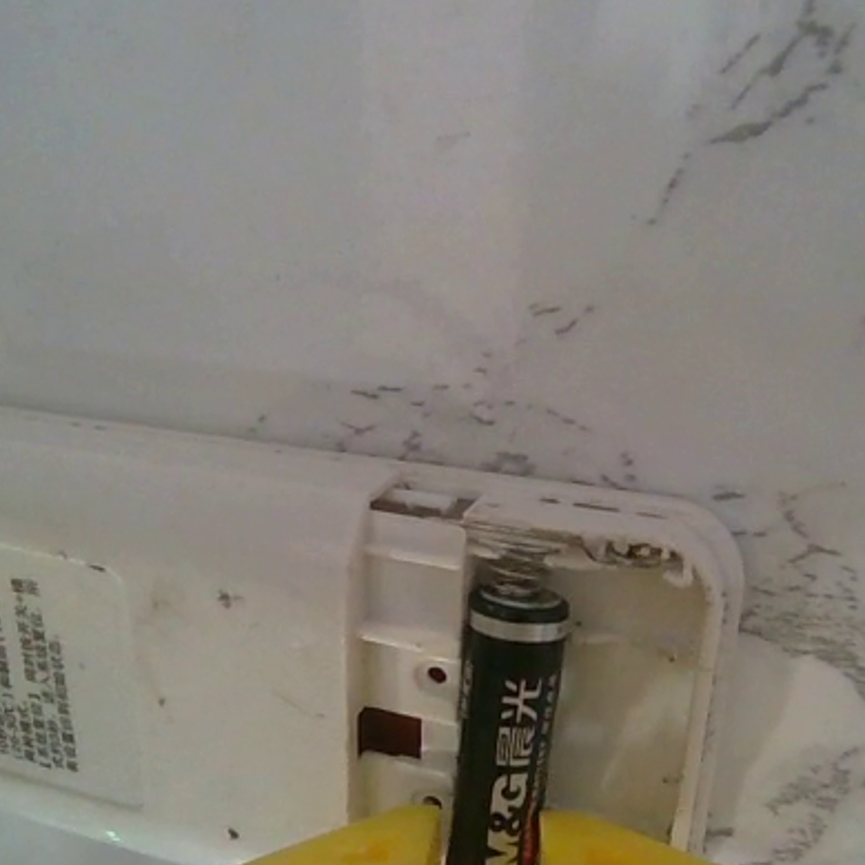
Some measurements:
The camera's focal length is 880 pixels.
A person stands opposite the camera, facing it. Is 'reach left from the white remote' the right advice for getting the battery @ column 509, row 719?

yes

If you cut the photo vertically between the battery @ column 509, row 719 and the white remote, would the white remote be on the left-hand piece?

yes

